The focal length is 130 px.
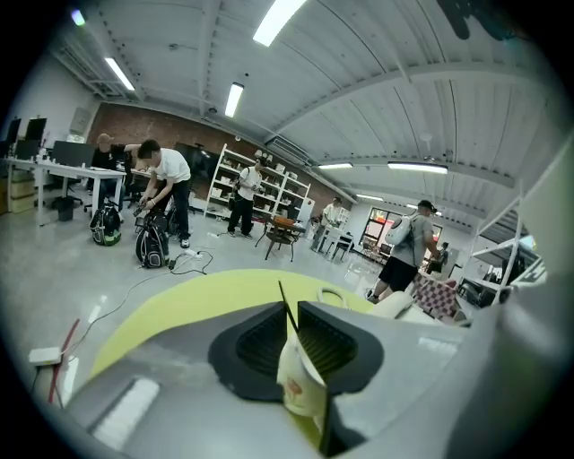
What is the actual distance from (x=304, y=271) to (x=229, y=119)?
4.25 m

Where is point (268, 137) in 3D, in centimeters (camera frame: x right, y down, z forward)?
(-58.7, -266.5, 334.5)

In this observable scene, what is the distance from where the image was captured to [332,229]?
3.42 m

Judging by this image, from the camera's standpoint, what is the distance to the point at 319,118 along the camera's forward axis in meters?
2.15

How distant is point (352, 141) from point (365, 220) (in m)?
3.04

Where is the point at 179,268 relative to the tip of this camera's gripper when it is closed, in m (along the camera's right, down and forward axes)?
(-1.103, 0.314, 1.003)

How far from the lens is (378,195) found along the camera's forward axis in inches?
163.85

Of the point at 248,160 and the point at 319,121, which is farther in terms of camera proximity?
the point at 248,160

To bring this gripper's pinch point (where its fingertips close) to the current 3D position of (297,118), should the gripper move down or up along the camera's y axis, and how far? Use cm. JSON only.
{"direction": "up", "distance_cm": 226.3}

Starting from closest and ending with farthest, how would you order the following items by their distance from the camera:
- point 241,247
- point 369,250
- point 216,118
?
point 241,247, point 216,118, point 369,250

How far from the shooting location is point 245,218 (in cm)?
271.4

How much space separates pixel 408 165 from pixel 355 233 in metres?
3.29

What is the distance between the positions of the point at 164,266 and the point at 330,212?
134.17 inches

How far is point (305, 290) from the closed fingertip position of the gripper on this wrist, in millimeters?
279

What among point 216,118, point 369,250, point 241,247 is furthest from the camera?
point 369,250

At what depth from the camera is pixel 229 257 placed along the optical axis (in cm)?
176.5

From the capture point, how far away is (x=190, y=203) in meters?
3.13

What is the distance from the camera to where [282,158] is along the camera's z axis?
13.349 feet

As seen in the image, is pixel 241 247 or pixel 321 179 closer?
pixel 241 247

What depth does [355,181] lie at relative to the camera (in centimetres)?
438.4

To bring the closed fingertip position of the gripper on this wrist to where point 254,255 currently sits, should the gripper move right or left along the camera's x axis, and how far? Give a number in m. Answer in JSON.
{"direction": "left", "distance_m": 0.579}

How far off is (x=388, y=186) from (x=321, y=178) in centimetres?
226.5

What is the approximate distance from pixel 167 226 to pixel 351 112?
10.581ft

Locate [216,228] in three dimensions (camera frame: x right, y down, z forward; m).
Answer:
(-1.523, -0.077, 2.632)

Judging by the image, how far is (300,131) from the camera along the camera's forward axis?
9.203 ft

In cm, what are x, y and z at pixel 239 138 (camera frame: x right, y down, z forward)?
(-130.2, -241.8, 297.3)
